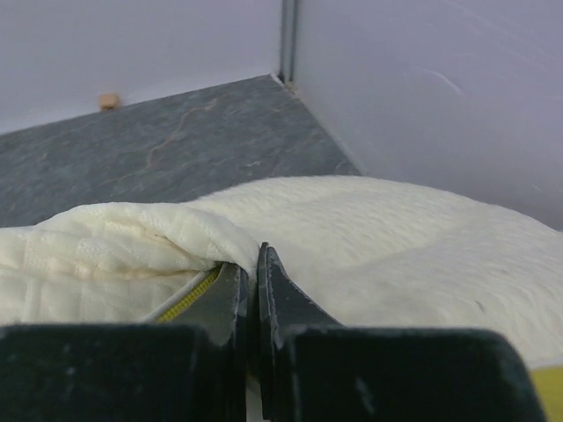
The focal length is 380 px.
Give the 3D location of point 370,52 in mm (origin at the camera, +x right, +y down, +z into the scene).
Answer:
(119, -212, 515)

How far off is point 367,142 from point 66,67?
1.600 feet

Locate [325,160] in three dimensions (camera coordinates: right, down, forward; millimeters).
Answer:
(64, -75, 574)

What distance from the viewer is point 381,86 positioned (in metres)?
0.52

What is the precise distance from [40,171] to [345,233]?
50.7 centimetres

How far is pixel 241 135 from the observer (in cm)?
60.2

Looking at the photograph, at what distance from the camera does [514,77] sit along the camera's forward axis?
0.35m

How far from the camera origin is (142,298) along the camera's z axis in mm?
151

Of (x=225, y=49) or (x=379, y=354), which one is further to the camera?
(x=225, y=49)

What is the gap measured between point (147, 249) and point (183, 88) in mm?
594

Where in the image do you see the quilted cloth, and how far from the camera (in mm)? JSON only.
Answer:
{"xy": [135, 242], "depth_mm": 154}

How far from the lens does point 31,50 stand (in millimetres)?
548

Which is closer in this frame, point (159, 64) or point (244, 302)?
point (244, 302)

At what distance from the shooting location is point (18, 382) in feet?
0.10

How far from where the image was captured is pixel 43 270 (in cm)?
15.7

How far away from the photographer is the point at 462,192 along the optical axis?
17.51 inches

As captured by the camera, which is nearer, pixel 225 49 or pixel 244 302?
pixel 244 302

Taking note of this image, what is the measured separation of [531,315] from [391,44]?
1.280 ft
